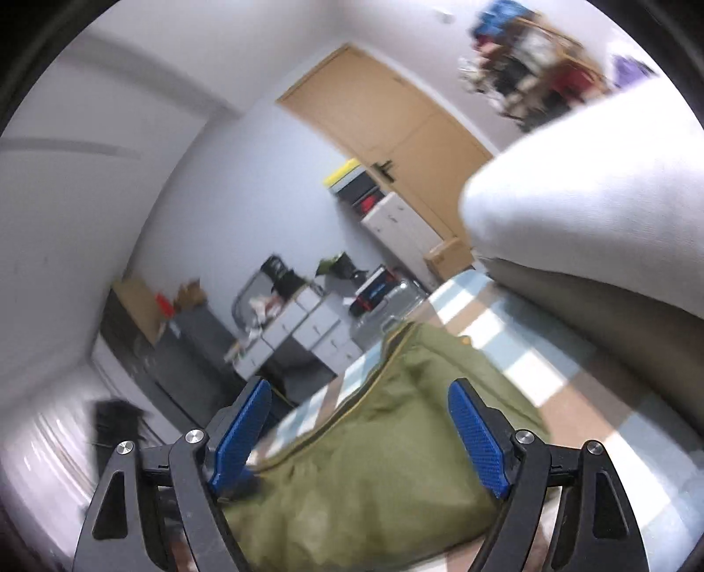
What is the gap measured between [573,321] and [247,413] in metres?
0.226

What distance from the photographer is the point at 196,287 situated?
217.0 centimetres

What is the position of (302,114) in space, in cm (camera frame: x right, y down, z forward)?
(-47.0, -152.9, 178.9)

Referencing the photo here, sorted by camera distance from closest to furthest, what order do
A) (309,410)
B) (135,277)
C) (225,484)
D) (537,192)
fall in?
(225,484) < (537,192) < (309,410) < (135,277)

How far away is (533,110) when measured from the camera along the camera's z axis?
0.810 meters

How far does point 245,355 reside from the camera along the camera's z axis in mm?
1826

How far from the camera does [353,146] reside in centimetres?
183.2

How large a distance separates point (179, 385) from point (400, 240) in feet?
7.348

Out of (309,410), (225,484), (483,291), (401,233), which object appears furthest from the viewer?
(401,233)

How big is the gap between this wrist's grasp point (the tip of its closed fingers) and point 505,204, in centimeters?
14.4

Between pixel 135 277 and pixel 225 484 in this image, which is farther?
pixel 135 277

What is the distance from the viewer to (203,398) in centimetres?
201.3

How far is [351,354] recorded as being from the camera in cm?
178.9

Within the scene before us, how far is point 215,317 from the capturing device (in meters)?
2.246

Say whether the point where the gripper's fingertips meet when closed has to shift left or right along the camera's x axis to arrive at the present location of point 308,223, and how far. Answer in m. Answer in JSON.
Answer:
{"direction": "left", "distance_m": 0.398}

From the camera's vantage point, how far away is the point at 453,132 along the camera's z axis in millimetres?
1707

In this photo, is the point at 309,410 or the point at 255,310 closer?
the point at 309,410

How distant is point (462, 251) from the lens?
121.9 cm

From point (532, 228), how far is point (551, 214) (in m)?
0.026

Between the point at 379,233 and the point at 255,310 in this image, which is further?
the point at 255,310

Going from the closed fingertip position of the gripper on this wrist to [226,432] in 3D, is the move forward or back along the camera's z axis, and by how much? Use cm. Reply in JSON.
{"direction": "back", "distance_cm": 5.5}

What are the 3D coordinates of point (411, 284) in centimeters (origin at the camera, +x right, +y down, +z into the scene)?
(27.7, -9.5, 145.4)

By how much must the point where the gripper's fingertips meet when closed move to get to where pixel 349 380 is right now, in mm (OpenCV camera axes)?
(-24, 128, 432)

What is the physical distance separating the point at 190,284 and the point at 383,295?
1786 millimetres

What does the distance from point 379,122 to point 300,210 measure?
0.928 m

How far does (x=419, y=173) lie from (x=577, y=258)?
199.2 cm

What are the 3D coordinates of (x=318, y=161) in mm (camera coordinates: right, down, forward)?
(-324, -1086, 1885)
